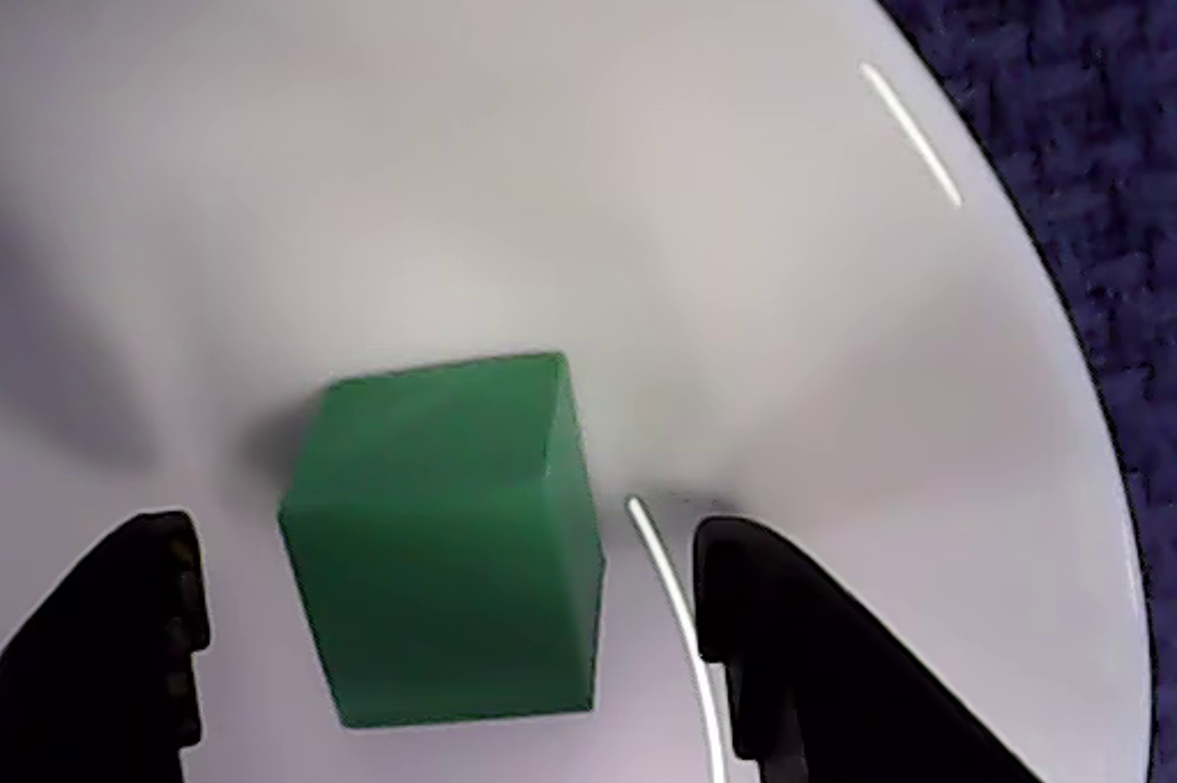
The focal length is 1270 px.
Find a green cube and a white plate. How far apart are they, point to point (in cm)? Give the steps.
Green cube: at (436, 510), depth ≈ 8.4 cm
White plate: at (160, 95), depth ≈ 8.9 cm
Difference across the image ≈ 3.6 cm
Depth difference = 8.9 − 8.4 = 0.5 cm
Straight-line distance = √(difference across the image² + depth difference²) = √(3.6² + 0.5²) = 3.6 cm
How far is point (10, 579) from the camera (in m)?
0.106
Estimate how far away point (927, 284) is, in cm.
9.4
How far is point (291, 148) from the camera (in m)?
0.091
